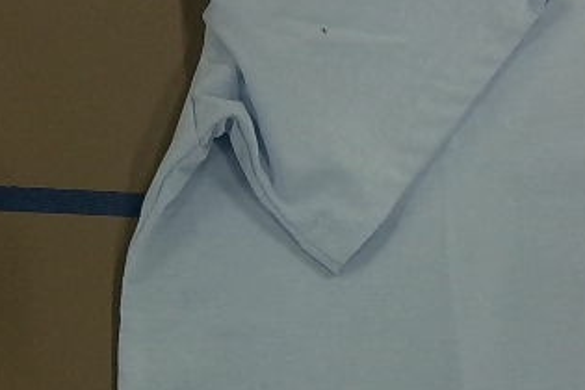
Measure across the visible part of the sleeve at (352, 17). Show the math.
Physical span ~ 14.5 cm
Opposite edges: (210, 3), (522, 35)
Span in the image = sqrt((522 - 210)**2 + (35 - 3)**2) = 314 px
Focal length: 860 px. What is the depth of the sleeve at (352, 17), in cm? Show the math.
Depth = focal length * physical span / span in the image = 860 * 14.5 / 314 = 39.7 cm
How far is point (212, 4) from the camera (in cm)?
37.0
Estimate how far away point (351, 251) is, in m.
0.352
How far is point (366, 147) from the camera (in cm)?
36.9
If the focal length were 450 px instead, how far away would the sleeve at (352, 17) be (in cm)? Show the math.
Depth = focal length * physical span / span in the image = 450 * 14.5 / 314 = 20.8 cm
